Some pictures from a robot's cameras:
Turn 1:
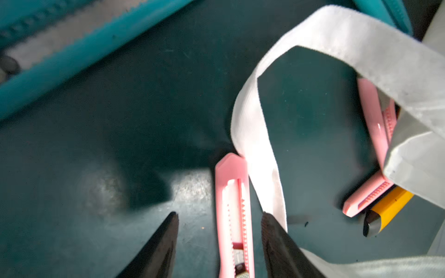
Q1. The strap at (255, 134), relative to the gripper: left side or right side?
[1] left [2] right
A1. 2

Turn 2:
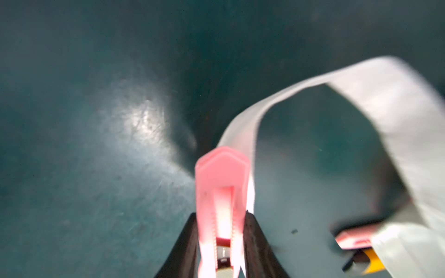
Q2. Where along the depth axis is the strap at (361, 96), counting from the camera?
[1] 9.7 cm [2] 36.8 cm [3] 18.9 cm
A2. 1

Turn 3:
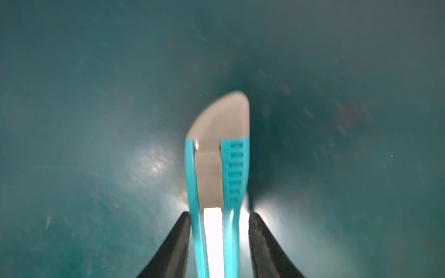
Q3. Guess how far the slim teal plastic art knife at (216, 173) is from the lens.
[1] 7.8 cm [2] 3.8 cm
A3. 1

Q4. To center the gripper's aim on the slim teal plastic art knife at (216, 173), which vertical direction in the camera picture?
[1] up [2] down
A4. 1

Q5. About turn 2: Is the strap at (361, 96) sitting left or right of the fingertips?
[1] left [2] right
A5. 2

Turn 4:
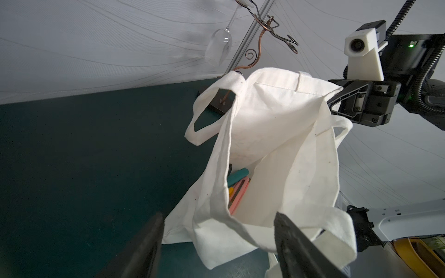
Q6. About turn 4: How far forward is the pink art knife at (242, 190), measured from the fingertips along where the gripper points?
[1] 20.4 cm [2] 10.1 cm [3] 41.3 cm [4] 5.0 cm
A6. 1

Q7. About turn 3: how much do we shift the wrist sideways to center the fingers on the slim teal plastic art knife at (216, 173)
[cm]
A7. left: 0.2 cm

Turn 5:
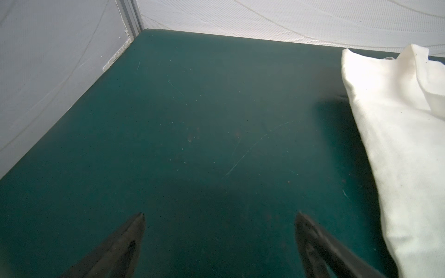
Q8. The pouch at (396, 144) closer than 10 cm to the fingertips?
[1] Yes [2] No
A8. 2

